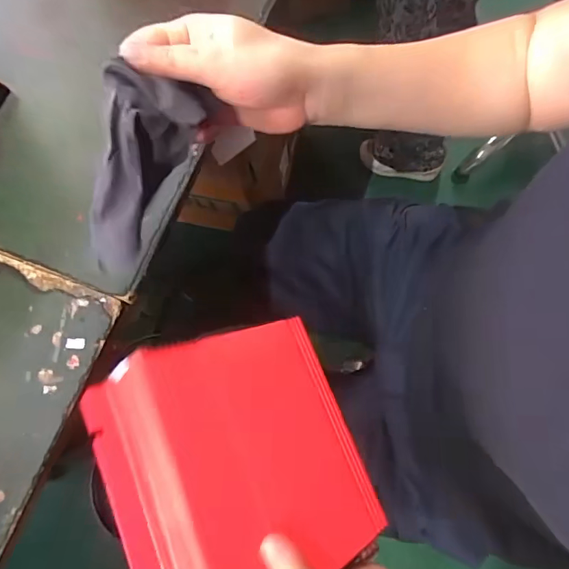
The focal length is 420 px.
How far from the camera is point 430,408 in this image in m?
0.356

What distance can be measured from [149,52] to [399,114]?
17.8cm

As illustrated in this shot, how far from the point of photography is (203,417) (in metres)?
0.270

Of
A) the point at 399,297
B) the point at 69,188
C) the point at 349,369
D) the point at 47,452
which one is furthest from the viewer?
the point at 349,369

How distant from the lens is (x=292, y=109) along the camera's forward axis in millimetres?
290

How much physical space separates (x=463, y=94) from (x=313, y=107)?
114 mm

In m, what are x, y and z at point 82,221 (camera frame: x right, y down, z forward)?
(-0.181, -0.056, 0.383)

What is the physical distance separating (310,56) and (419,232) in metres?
0.265

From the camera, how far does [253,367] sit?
0.995ft

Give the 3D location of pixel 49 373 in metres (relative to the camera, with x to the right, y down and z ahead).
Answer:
(-0.193, 0.074, 0.346)

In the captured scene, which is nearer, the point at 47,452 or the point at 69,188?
the point at 47,452

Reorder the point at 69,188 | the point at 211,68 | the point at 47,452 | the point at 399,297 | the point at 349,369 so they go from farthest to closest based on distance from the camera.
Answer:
the point at 349,369 > the point at 399,297 > the point at 69,188 > the point at 47,452 > the point at 211,68

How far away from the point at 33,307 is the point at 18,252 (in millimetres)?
56

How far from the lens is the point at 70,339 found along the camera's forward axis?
35.5cm

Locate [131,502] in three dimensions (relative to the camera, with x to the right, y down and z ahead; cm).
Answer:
(-9.7, 13.9, 26.3)

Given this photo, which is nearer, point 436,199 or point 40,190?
point 40,190

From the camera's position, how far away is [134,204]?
0.281m

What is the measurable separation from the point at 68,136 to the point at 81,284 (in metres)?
0.145

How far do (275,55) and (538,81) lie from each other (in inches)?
7.64

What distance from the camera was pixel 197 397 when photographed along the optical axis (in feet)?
0.889

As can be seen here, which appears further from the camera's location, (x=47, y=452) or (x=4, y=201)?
(x=4, y=201)

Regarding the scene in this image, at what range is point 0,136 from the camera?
1.354 feet

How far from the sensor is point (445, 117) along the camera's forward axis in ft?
1.073
